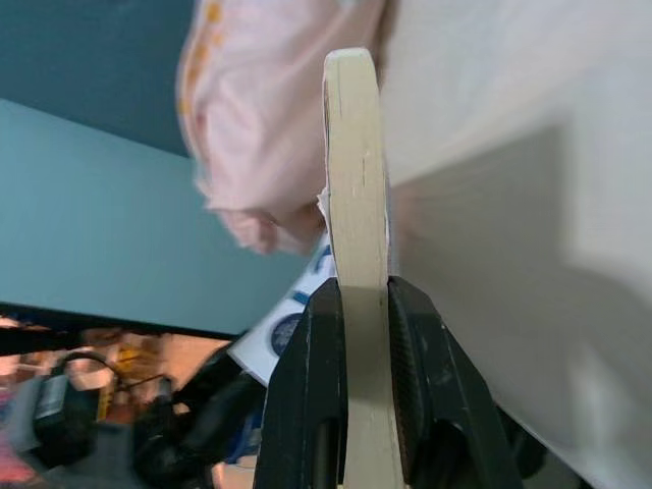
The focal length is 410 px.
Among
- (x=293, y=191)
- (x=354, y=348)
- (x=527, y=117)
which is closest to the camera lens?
(x=354, y=348)

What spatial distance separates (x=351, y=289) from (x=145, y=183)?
0.93 metres

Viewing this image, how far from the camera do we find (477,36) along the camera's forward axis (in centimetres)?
24.0

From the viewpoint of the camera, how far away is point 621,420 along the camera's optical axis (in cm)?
13.8

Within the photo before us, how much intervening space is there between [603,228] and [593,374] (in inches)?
2.09

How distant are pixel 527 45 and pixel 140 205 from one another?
0.88m

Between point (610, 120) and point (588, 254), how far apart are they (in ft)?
0.17

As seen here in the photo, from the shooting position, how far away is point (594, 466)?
0.475 ft

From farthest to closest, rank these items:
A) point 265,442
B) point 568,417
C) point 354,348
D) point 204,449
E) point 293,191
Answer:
1. point 293,191
2. point 204,449
3. point 568,417
4. point 354,348
5. point 265,442

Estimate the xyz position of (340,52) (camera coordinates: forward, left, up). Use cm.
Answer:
(10.7, -0.4, 4.8)

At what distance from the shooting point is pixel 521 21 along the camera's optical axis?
0.21 metres

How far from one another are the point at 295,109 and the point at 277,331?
0.543 ft

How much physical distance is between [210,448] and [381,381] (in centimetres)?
20.2

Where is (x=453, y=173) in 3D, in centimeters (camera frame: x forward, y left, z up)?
(23.6, -7.3, 3.7)

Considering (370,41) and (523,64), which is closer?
(523,64)

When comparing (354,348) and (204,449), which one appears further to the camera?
(204,449)

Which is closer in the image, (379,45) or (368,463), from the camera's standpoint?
(368,463)

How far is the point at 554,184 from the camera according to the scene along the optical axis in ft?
0.57

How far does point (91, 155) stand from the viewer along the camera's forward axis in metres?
0.89

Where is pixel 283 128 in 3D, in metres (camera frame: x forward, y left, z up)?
(0.312, 0.033, 0.083)

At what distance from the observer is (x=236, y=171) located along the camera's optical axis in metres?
0.33

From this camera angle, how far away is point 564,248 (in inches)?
6.49

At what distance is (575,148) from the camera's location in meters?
0.17
